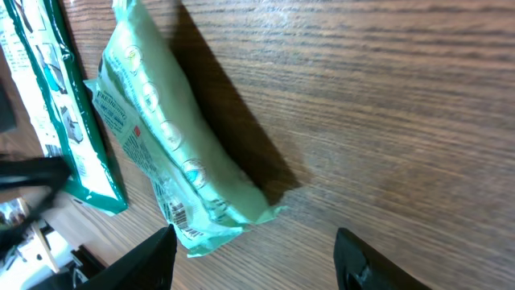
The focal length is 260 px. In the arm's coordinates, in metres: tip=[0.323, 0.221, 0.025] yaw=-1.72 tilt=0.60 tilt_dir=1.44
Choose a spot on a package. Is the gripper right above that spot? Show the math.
Package: pixel (212, 201)
Spot straight below the gripper: (299, 191)
Offset right in the image: about -0.026 m
Offset up in the image: about 0.001 m
Image right, in the arm's axes = (cos(yaw), sin(yaw)) = (cos(-1.72), sin(-1.72)) = (-0.149, -0.989)
Image up, in the arm's axes = (-sin(yaw), cos(yaw)) = (0.989, -0.149)
Move = offset right * image right + offset up * image up = -0.026 * (-0.149, -0.989) + 0.001 * (0.989, -0.149) = (0.005, 0.026) m
Goal = tip + move = (0.323, 0.221) + (0.005, 0.026) = (0.328, 0.247) m
Distance to move = sqrt(0.005^2 + 0.026^2) = 0.026 m
Lined up (within 0.02 m)? 0.026 >= 0.02, so no
